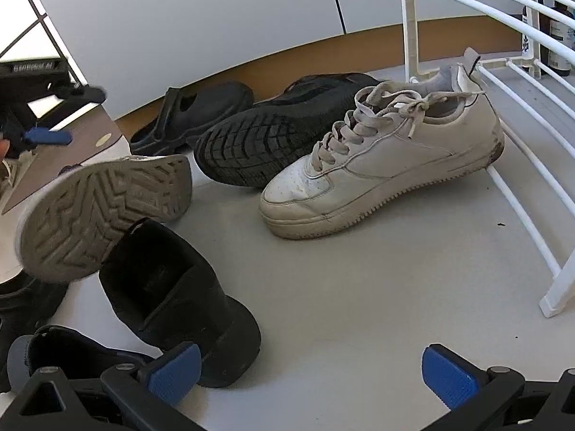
Q: If the camera were pointing due south, would the black trainer at pixel <250, 147> be west or east of the plain white sneaker at pixel <404, 138>?
[A] west [B] east
A: B
Q: If I flick the plain white sneaker at pixel <404, 138> sideways toward whichever left-or-right border of the image is closest, does it go right or left?
[A] right [B] left
A: A
